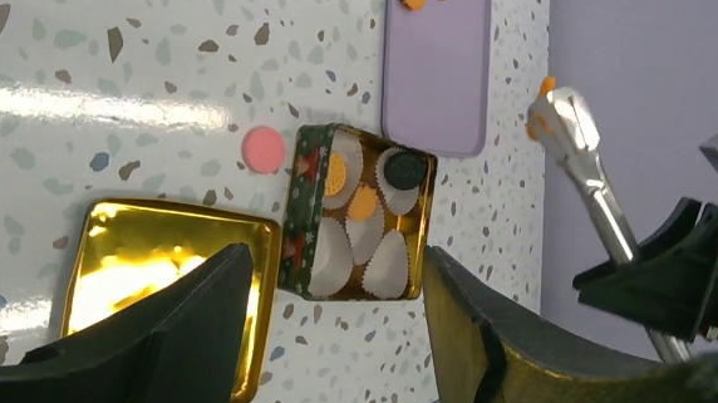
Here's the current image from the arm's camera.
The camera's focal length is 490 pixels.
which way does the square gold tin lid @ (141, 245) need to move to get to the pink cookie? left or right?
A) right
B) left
A
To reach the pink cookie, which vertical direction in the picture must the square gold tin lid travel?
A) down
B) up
B
